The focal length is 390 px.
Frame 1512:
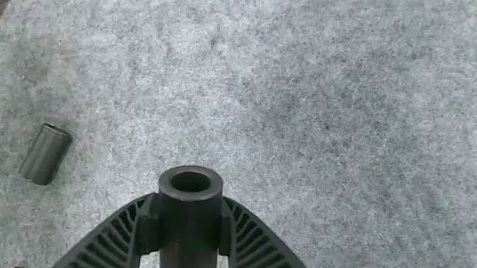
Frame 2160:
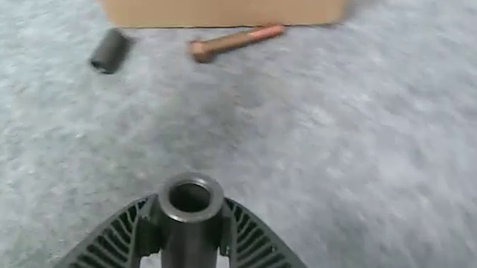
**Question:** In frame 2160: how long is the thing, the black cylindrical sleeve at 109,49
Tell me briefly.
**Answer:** Somewhere around 0.035 m.

